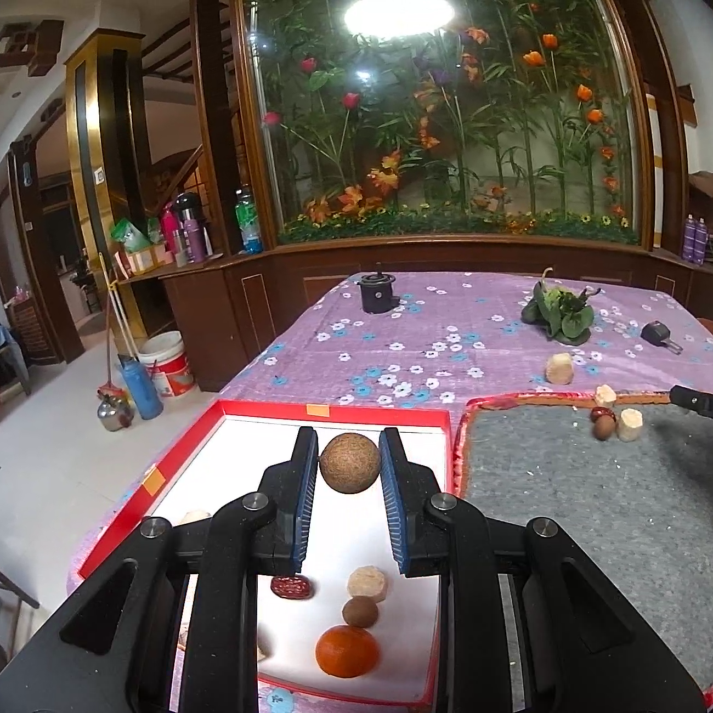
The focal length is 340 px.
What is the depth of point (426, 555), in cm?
6.5
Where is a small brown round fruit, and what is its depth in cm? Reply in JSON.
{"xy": [360, 612], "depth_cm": 15.6}
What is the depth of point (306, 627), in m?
0.16
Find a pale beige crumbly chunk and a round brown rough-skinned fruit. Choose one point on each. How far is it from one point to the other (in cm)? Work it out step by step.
Pale beige crumbly chunk: at (368, 583), depth ≈ 17.6 cm
Round brown rough-skinned fruit: at (349, 464), depth ≈ 10.4 cm
Gap in the image plane ≈ 10.6 cm
Depth gap = 17.6 − 10.4 = 7.2 cm
Total distance = √(gap in the image plane² + depth gap²) = √(10.6² + 7.2²) = 12.8 cm
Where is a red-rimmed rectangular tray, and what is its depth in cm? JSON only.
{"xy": [329, 409], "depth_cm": 34.3}
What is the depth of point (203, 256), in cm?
150.1
